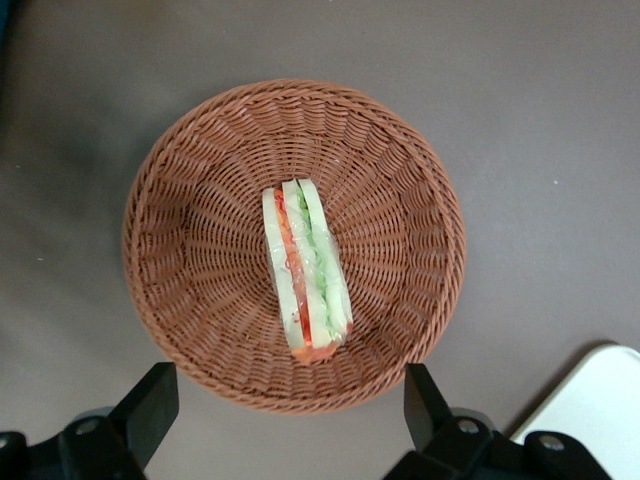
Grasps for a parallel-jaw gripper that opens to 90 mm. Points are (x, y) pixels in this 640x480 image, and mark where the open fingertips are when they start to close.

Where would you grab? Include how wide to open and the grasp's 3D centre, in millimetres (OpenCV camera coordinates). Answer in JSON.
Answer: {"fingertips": [[254, 307], [370, 281]], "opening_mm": 89, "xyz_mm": [-8, 37, 288]}

